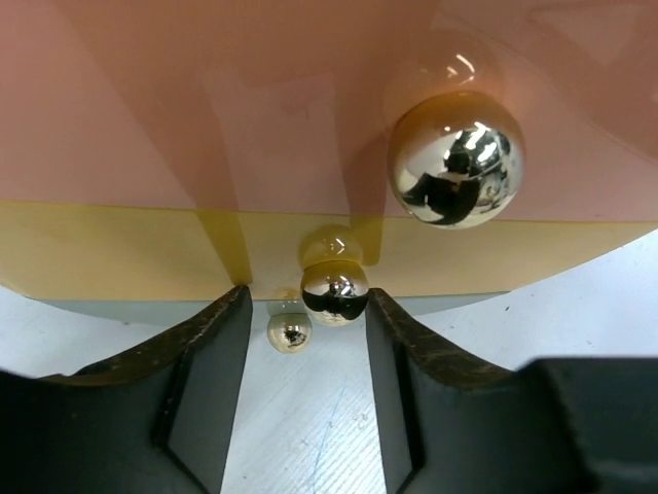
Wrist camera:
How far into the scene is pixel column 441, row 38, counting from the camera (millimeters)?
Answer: 73
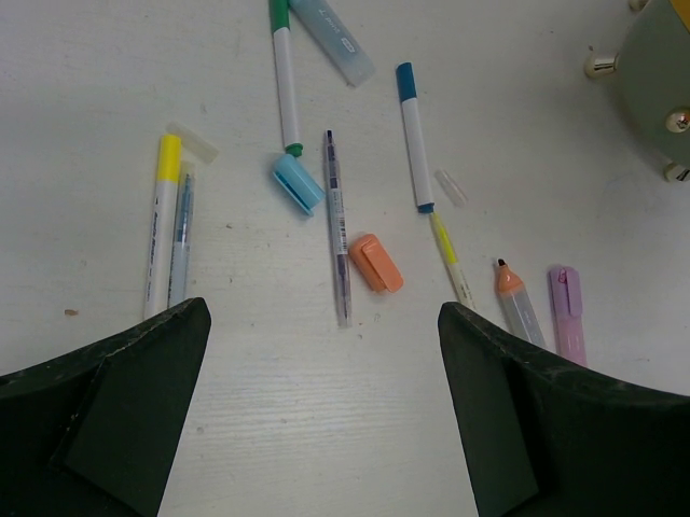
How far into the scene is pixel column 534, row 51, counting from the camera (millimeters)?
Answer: 407
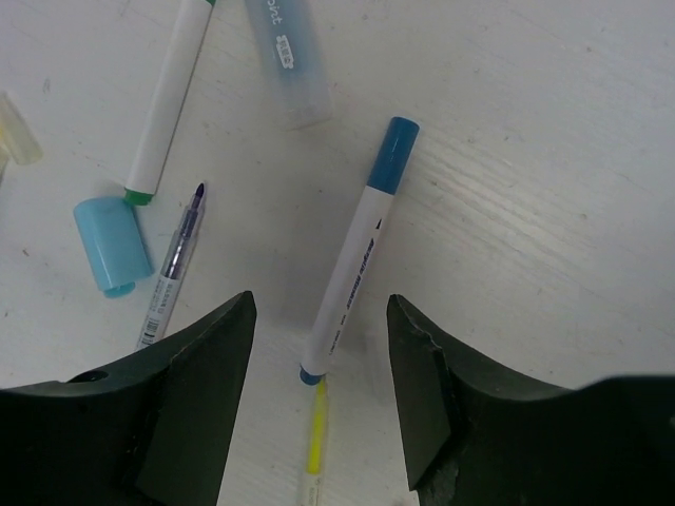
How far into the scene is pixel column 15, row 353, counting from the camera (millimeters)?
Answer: 214
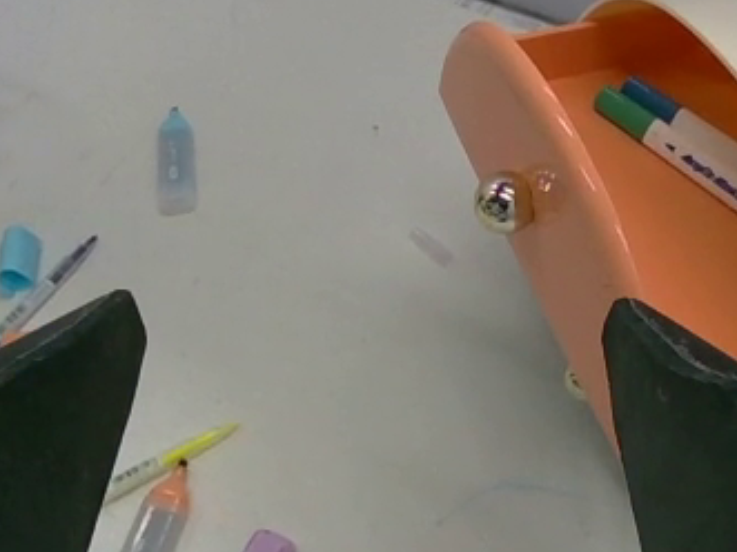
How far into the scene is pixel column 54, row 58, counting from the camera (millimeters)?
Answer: 708
